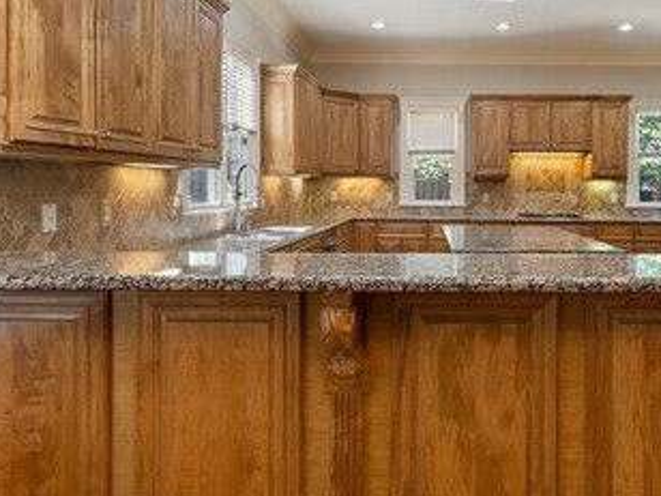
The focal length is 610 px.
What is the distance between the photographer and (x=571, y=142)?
258 inches

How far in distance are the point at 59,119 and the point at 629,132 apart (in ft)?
20.8

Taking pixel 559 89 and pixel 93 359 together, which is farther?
pixel 559 89

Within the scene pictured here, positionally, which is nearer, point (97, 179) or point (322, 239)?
point (97, 179)

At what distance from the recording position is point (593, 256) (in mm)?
1948

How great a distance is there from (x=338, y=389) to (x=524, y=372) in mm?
537

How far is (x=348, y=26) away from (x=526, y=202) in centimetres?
297

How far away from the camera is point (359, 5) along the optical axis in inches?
212

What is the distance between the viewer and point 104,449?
1.96 meters

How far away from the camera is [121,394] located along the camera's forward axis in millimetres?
1945

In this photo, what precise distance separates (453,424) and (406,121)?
18.7 ft

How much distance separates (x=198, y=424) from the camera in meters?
1.91

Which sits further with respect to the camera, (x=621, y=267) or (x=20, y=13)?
(x=20, y=13)

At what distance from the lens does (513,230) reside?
3.70 meters

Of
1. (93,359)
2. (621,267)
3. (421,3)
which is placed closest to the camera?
(621,267)

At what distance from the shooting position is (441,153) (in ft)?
23.4

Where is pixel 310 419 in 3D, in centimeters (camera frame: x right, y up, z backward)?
(-4, -49, -187)

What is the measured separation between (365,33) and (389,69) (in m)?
0.79

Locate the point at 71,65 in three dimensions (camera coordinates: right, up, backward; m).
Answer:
(-0.86, 0.63, -2.21)

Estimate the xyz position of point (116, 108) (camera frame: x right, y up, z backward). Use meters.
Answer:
(-0.81, 0.56, -2.50)

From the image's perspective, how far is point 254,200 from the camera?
5.24 metres

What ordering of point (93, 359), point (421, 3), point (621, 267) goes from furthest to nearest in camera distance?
point (421, 3)
point (93, 359)
point (621, 267)

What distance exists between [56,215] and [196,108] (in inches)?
33.4
